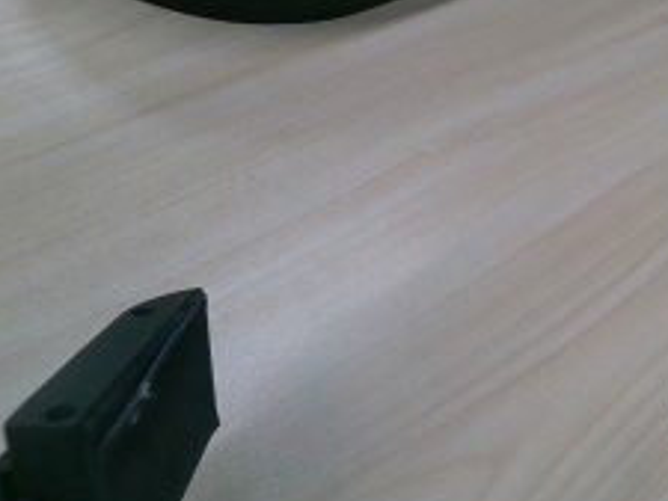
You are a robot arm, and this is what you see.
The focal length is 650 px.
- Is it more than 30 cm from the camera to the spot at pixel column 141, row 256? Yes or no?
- No.
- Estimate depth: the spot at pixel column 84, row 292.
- 14.5 cm.
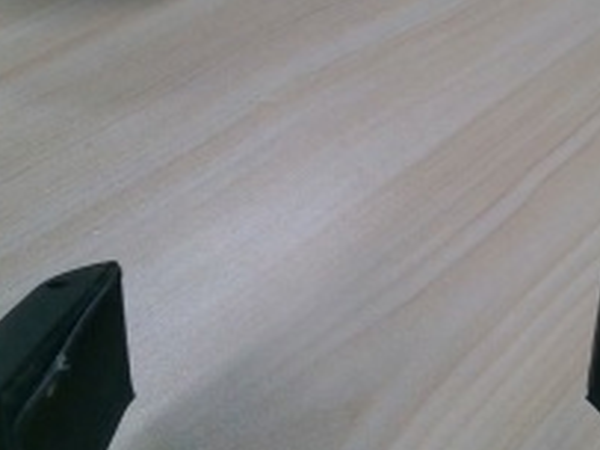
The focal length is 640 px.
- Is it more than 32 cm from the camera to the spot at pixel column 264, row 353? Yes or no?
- No.
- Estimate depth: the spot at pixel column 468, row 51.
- 19.9 cm.
